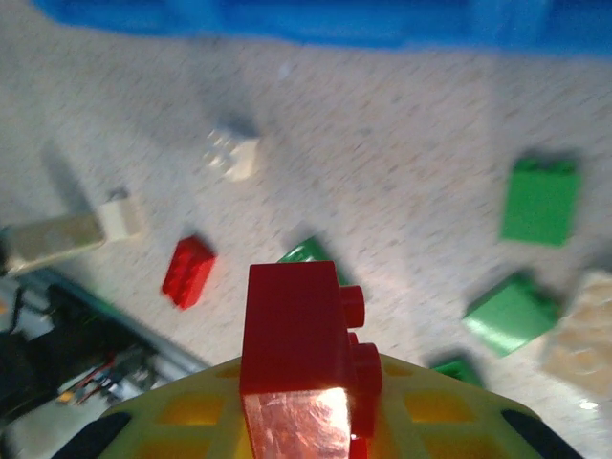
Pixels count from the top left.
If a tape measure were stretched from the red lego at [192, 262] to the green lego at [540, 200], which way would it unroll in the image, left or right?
Right
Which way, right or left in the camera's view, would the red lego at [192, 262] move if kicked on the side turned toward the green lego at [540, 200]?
Left
